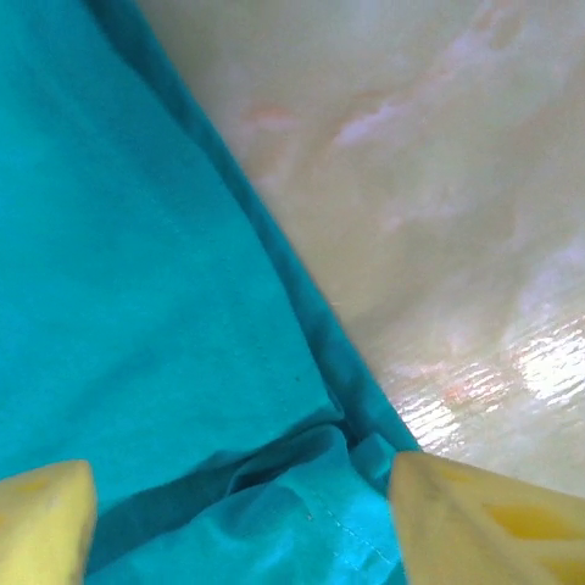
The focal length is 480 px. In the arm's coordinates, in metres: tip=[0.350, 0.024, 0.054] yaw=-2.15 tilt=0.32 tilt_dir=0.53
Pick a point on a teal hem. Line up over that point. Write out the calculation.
Teal hem: at (328, 488)
Where the gripper would land: (276, 400)
Offset right in the picture ≈ 0.016 m
Offset up in the picture ≈ -0.015 m
Picture right, in the arm's axes = (cos(yaw), sin(yaw)) = (cos(-2.15), sin(-2.15)) = (-0.547, -0.837)
Picture up, in the arm's axes = (-sin(yaw), cos(yaw)) = (0.837, -0.547)
Move = offset right × picture right + offset up × picture up = 0.016 × (-0.547, -0.837) + (-0.015) × (0.837, -0.547) = (-0.021, -0.005) m
Target = tip + move = (0.350, 0.024) + (-0.021, -0.005) = (0.329, 0.019) m
Length of the move = √((-0.021)² + (-0.005)²) = 0.022 m
Already lined up (within 0.02 m)? 0.022 ≥ 0.02, so no
